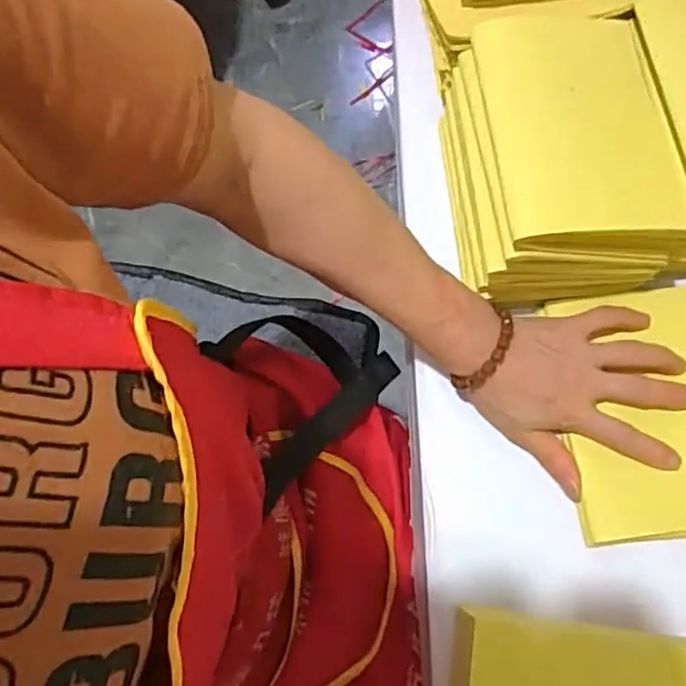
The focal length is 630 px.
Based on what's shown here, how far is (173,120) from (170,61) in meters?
0.025

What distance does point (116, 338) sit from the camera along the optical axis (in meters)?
0.203

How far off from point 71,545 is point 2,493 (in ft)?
0.080

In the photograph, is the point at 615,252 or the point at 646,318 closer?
the point at 615,252

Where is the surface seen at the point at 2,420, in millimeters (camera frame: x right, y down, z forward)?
(-85, 19, 166)

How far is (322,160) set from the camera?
0.339 m

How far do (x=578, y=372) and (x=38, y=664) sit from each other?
32.4 centimetres

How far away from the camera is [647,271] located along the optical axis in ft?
1.300

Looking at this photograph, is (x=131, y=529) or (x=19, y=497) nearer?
(x=19, y=497)

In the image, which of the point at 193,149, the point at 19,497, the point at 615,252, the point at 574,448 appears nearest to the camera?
the point at 19,497

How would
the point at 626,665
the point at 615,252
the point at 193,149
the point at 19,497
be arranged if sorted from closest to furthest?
the point at 19,497, the point at 193,149, the point at 626,665, the point at 615,252

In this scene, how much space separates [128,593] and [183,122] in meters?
0.179

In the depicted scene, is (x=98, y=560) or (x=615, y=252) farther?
(x=615, y=252)

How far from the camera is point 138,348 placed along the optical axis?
0.209 metres

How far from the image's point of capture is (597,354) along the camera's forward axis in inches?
15.79

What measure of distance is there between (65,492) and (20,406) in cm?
2.6

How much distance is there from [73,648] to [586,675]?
0.245 meters

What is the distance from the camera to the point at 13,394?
0.556 feet

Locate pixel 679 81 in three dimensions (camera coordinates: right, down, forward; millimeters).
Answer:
(249, -193, 439)

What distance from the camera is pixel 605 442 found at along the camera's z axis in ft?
1.318

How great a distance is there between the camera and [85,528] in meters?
0.181

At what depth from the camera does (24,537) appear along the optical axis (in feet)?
0.563

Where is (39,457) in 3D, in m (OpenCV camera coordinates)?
(-0.078, 0.029, 0.171)
